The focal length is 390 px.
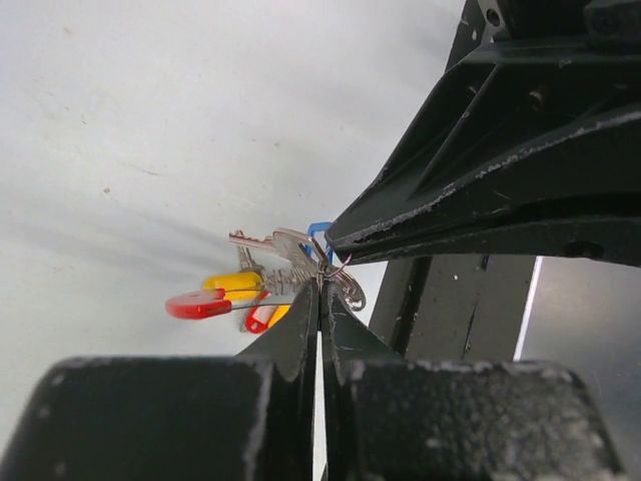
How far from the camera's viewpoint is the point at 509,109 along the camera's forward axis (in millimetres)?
117

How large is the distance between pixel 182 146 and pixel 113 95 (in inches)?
2.65

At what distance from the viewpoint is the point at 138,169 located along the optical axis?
1.046 feet

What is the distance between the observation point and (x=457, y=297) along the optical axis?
0.389 meters

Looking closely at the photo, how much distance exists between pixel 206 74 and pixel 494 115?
0.293m

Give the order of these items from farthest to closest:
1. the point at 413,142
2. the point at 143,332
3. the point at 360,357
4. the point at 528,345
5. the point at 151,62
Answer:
1. the point at 528,345
2. the point at 151,62
3. the point at 143,332
4. the point at 413,142
5. the point at 360,357

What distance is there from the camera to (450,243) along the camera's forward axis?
0.119m

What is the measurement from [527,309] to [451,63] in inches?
10.90

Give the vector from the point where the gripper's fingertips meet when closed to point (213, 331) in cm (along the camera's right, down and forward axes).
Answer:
(-8.9, 5.5, 17.4)

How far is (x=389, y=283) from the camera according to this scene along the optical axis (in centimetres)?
37.5

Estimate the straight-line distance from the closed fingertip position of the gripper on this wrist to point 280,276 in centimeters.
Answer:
19.4

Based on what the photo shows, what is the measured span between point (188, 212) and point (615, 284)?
472mm

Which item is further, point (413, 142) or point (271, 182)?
point (271, 182)

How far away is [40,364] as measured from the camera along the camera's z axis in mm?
287

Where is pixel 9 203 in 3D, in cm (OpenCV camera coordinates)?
(-23.6, -3.0, 29.1)

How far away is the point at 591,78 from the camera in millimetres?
91

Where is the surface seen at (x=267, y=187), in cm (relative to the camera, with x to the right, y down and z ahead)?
(-5.0, -4.9, 34.8)

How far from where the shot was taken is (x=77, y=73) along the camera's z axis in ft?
1.025

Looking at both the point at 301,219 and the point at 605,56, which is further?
the point at 301,219

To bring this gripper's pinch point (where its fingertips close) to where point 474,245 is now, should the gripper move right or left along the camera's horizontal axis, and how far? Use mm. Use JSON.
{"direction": "right", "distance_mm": 47}

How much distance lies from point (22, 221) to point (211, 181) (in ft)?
0.469

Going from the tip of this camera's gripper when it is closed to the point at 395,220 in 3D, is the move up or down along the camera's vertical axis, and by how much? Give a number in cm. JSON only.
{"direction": "up", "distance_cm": 2.5}

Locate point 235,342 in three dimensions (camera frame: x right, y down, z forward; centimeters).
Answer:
(-7.4, 8.3, 32.7)

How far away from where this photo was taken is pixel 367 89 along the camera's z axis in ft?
1.263

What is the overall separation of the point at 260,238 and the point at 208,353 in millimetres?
104

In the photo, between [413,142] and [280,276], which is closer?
[413,142]

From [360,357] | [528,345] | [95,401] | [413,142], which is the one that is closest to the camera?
[95,401]
